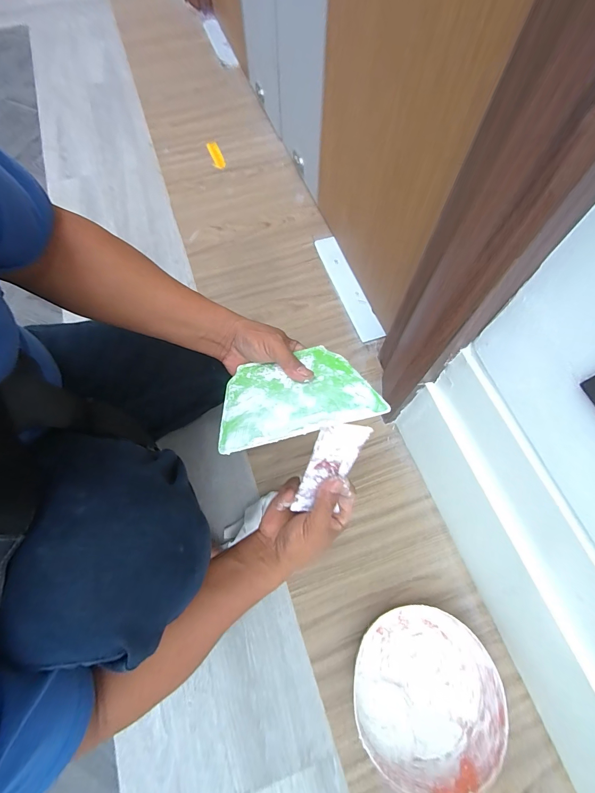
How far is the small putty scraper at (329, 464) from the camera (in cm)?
35.6
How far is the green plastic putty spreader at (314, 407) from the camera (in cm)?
38.0
